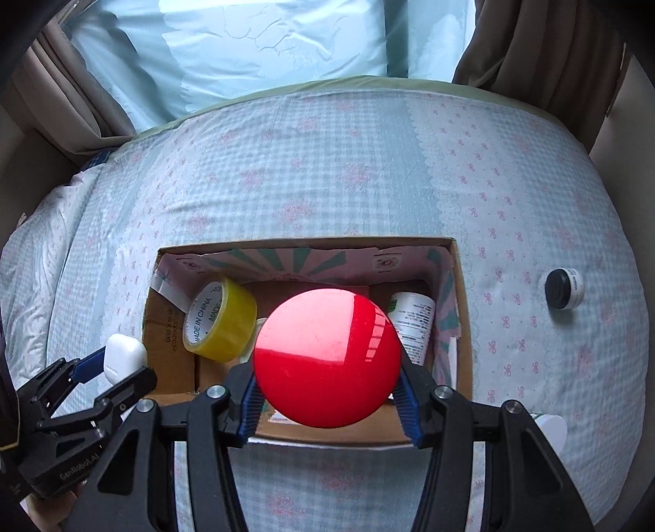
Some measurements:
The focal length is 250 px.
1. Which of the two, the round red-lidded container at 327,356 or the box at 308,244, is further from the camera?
the box
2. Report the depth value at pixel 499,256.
roughly 278 millimeters
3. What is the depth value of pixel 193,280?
roughly 291 millimeters
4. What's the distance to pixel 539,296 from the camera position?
roughly 252 millimeters
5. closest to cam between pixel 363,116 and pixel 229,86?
pixel 363,116
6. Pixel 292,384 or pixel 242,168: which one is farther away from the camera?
pixel 242,168
